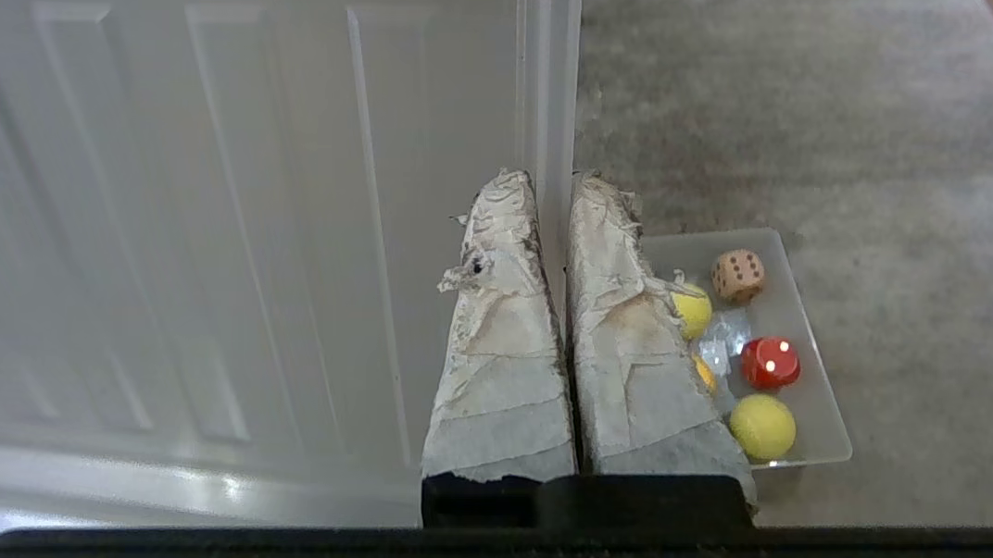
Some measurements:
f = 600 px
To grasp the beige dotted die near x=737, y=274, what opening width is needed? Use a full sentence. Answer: The beige dotted die near x=737, y=274 is approximately 6.0 centimetres in width.
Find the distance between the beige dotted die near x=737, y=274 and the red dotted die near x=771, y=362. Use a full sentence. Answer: In the real scene, the beige dotted die near x=737, y=274 and the red dotted die near x=771, y=362 are separated by 10.8 centimetres, point to point.
